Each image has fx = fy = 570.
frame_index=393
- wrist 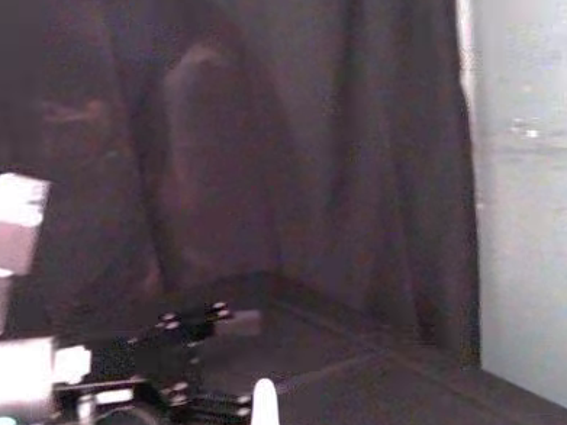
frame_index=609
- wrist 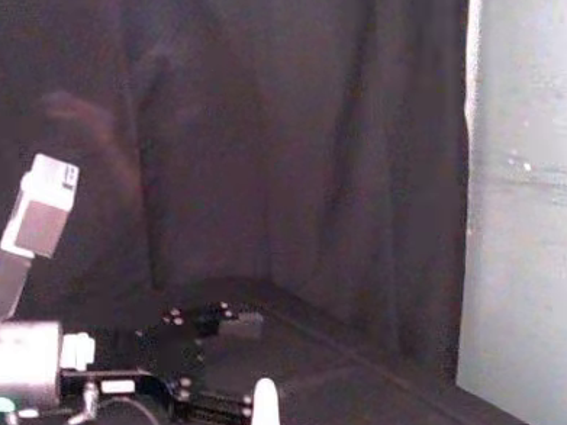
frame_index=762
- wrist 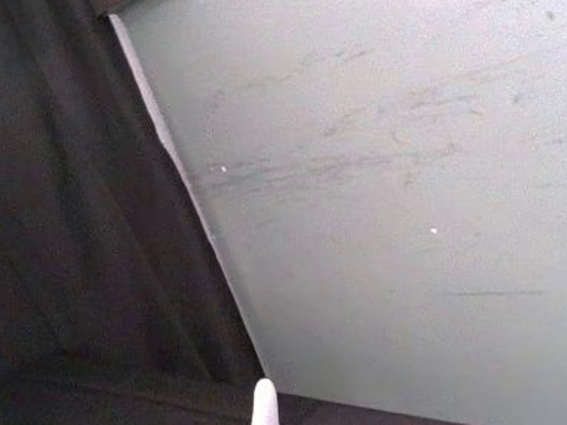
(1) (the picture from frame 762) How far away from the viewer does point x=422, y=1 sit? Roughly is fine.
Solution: The estimated depth of point x=422, y=1 from the camera is 643 millimetres.
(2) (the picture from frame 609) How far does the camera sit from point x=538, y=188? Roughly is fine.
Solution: Looking through the camera, point x=538, y=188 is about 832 millimetres away.
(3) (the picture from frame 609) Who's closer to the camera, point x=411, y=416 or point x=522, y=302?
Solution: Of point x=522, y=302 and point x=411, y=416, the one nearer the lens is point x=411, y=416.
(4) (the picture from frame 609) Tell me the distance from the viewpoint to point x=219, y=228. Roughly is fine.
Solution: The range from the camera to point x=219, y=228 is 895 millimetres.
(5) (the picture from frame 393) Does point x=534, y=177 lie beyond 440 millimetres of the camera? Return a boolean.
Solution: True
